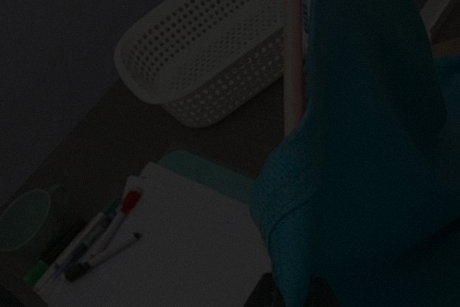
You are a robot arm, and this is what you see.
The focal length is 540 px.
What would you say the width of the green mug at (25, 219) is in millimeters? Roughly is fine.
115
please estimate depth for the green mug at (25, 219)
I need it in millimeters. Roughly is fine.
713
